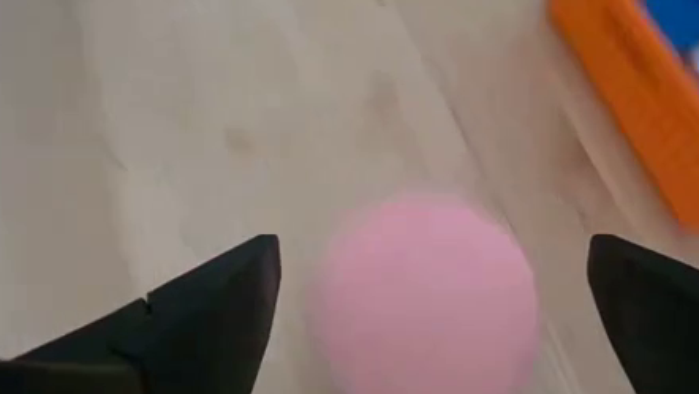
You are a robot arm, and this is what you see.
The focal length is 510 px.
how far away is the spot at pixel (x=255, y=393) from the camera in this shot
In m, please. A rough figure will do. 0.18 m
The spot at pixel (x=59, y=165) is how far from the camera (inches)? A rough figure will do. 8 in
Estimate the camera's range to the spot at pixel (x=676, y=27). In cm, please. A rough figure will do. 21 cm
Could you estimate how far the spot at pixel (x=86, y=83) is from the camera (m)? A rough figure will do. 0.23 m
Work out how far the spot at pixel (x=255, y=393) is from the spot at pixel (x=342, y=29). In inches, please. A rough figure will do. 6 in
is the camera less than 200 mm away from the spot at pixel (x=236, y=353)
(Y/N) Y
